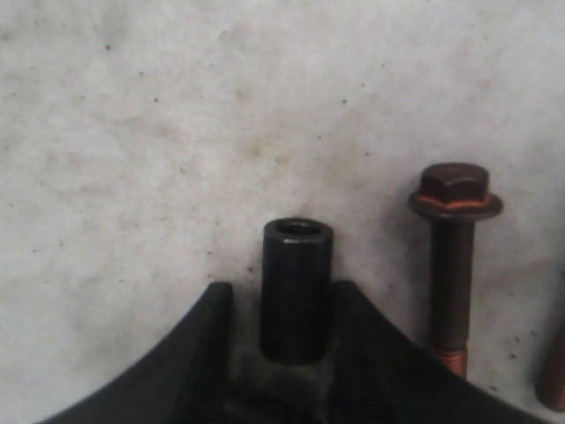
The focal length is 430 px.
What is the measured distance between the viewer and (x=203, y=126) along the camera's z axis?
112 millimetres

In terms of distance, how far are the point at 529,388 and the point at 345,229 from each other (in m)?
0.070

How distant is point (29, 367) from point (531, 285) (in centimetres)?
14.6

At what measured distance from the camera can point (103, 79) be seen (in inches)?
4.37

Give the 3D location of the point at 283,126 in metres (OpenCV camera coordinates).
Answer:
(0.000, -0.017, 0.111)

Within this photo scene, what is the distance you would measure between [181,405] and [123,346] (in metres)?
0.073

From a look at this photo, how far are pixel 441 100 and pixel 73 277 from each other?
0.110 metres

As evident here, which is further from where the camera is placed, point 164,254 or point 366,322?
point 164,254

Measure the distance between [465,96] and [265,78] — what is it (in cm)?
5.0

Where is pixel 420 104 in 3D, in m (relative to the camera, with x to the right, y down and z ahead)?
(0.034, -0.021, 0.108)

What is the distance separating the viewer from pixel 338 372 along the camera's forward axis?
109mm

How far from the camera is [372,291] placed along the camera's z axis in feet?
0.392

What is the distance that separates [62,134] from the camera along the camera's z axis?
11.5cm

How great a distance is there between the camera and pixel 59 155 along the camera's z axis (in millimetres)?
116

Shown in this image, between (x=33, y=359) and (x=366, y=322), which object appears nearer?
(x=366, y=322)

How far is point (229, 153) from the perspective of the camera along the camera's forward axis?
0.113 meters

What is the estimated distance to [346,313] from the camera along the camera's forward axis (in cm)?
9.9

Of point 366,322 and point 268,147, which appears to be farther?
point 268,147

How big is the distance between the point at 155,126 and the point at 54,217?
0.128 ft

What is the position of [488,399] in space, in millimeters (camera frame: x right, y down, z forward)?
(31, 32, 66)

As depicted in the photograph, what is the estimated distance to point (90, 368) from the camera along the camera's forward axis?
0.130m
